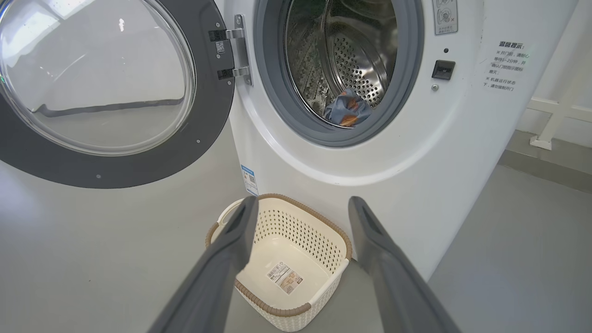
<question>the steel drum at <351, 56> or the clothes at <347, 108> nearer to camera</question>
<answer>clothes</answer>
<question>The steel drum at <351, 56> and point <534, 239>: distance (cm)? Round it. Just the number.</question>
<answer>71</answer>
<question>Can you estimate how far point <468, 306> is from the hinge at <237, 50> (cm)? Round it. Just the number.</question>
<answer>71</answer>
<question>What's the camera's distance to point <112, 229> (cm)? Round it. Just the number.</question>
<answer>68</answer>
